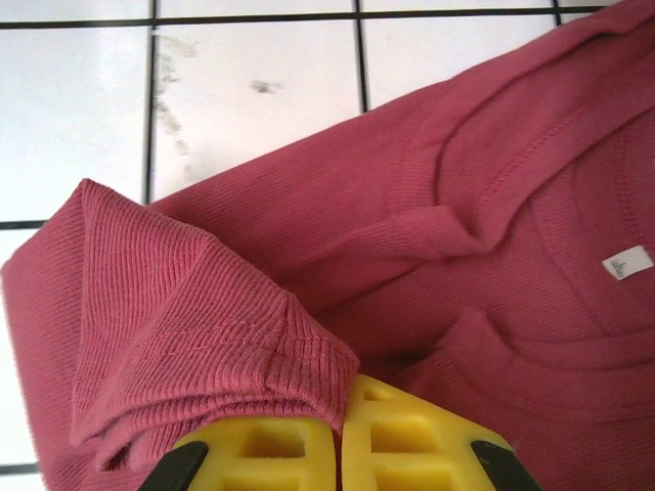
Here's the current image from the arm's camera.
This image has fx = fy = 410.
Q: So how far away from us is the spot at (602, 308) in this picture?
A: Estimated at 17.2cm.
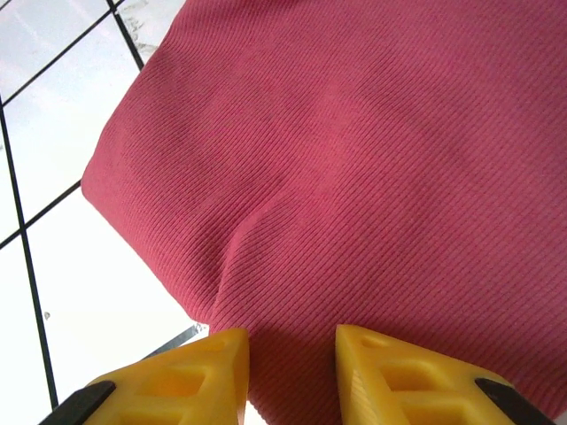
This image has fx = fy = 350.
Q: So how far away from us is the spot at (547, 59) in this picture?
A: Estimated at 9.8cm.
